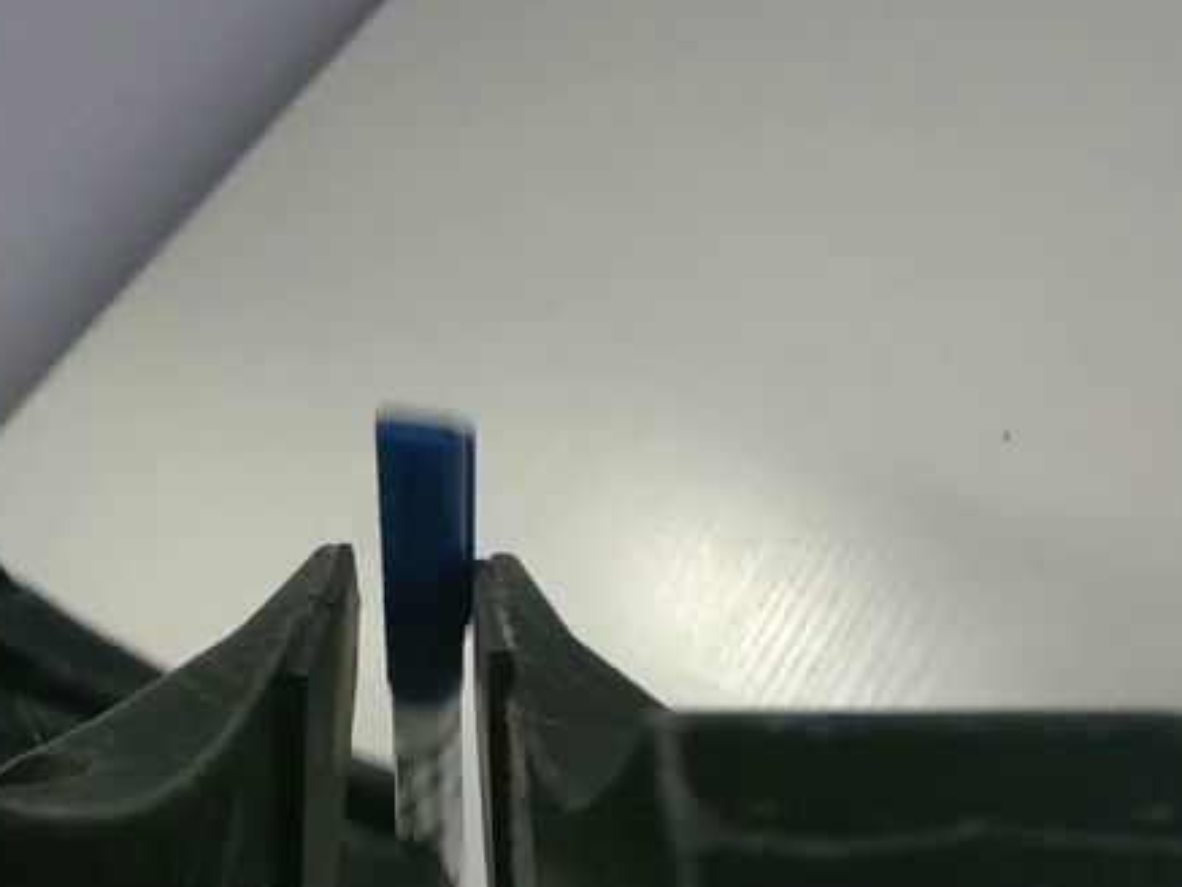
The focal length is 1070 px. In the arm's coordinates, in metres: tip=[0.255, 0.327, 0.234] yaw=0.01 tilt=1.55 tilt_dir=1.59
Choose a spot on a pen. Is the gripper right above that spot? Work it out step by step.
Pen: pixel (423, 452)
Spot straight below the gripper: (436, 564)
Gap right in the image ≈ 0.010 m
Gap up in the image ≈ 0.001 m
Image right, in the arm's axes = (cos(yaw), sin(yaw)) = (cos(0.01), sin(0.01)) = (1.000, 0.010)
Image up, in the arm's axes = (-sin(yaw), cos(yaw)) = (-0.010, 1.000)
Move = gap right * image right + gap up * image up = 0.010 * (1.000, 0.010) + 0.001 * (-0.010, 1.000) = (0.010, 0.001) m
Target = tip + move = (0.255, 0.327) + (0.010, 0.001) = (0.265, 0.328) m
Length of the move = sqrt(0.010^2 + 0.001^2) = 0.010 m
Lined up (within 0.02 m)? 0.010 < 0.02, so yes
